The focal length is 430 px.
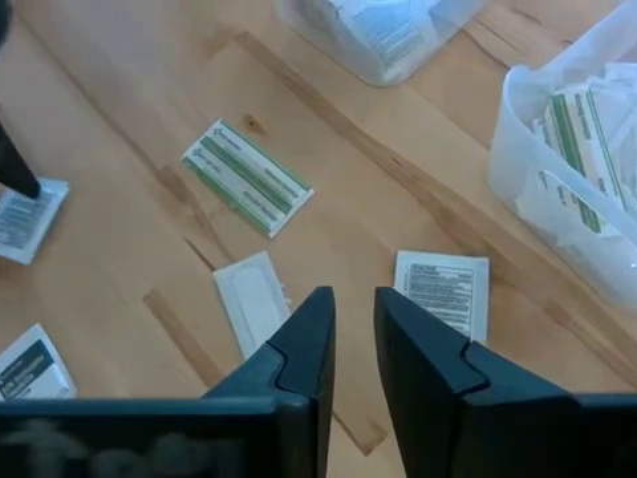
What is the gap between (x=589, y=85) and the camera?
9.53 inches

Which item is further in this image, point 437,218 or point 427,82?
point 427,82

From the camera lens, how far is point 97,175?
29.9cm

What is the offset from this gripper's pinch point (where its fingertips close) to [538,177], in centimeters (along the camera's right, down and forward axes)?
(8.9, -4.6, 8.7)

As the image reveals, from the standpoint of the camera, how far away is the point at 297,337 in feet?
0.251

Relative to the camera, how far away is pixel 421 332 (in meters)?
0.080

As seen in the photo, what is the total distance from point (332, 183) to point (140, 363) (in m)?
0.158

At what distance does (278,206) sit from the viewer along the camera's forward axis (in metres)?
0.272

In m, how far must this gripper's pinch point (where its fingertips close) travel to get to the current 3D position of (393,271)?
0.144

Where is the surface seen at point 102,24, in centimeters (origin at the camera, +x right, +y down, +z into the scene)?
(-17.1, -17.1, 34.0)

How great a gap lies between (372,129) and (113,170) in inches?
7.06

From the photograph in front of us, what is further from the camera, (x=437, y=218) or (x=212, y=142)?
(x=212, y=142)

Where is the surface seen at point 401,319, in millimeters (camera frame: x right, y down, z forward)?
(17, 16, 86)

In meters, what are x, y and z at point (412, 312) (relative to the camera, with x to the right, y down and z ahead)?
(0.019, 0.015, 0.090)

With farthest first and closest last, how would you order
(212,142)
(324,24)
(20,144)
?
(20,144) → (212,142) → (324,24)

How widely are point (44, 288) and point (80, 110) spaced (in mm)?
133

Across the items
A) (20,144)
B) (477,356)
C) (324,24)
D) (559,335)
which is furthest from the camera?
(20,144)

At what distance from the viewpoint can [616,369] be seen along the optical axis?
0.219 metres

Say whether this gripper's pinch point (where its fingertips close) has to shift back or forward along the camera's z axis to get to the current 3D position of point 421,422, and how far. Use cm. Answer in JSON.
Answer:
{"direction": "back", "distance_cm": 3.3}

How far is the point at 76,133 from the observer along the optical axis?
312mm

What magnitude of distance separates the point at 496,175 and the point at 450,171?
3.1 centimetres

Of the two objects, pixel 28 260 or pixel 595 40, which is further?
pixel 28 260

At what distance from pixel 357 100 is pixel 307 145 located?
46 millimetres

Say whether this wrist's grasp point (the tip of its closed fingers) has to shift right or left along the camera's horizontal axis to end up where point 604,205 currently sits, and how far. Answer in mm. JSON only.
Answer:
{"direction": "right", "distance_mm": 102}

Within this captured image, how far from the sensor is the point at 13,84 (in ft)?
1.099

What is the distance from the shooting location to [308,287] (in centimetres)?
25.5

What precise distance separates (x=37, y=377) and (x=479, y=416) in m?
0.287
